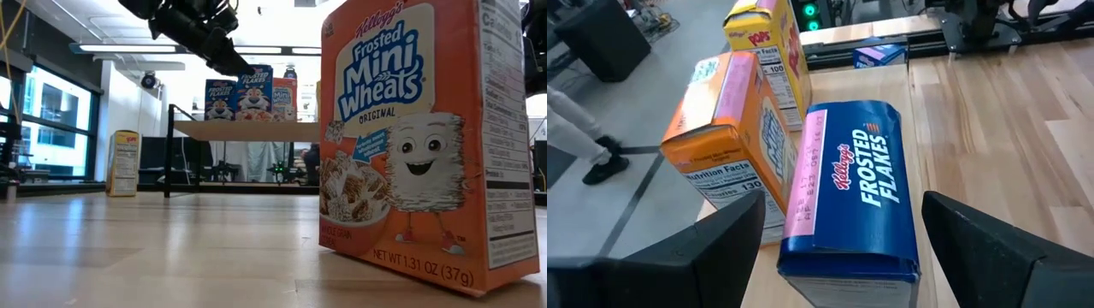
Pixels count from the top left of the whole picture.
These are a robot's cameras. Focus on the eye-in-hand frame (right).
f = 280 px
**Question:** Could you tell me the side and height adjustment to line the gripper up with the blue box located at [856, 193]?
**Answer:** Right 0.000 m; up 0.015 m.

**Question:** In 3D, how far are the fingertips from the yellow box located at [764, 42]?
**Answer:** About 0.158 m.

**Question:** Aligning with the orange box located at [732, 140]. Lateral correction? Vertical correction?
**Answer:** Left 0.052 m; up 0.019 m.

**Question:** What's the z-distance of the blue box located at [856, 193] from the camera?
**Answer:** About 0.086 m.

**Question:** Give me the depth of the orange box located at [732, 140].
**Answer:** About 0.127 m.

